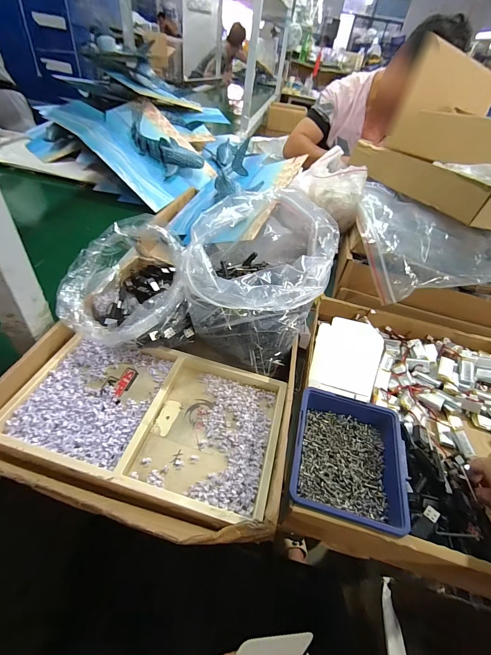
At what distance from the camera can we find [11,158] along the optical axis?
3.271ft

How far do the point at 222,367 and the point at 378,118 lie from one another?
4.139ft

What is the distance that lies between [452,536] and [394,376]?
0.23 m

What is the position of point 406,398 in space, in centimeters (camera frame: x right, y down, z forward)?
(24.7, 10.9, 46.0)

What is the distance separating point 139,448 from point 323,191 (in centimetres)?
57.5

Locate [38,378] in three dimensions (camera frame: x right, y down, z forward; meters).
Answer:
(-0.272, 0.067, 0.388)

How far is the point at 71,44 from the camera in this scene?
6.430 ft

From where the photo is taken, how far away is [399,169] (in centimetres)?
59.3

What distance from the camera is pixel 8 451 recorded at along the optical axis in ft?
1.04

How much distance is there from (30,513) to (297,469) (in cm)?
46.9

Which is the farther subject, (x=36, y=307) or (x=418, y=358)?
(x=418, y=358)

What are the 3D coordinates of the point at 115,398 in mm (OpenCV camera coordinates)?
(-176, 97, 400)

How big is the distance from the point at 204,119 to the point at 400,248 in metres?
0.92

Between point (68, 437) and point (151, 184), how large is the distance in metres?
0.76

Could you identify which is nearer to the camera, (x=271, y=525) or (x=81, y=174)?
(x=271, y=525)

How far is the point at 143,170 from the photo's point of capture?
88.1 centimetres

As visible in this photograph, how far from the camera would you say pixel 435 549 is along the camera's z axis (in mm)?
288

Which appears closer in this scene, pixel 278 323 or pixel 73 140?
pixel 278 323

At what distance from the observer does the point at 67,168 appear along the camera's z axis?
1000 mm

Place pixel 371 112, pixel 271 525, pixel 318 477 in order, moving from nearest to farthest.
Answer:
pixel 271 525
pixel 318 477
pixel 371 112

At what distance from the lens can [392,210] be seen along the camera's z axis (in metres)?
0.56

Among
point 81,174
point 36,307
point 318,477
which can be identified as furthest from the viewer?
point 81,174

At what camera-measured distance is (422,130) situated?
75.1 centimetres
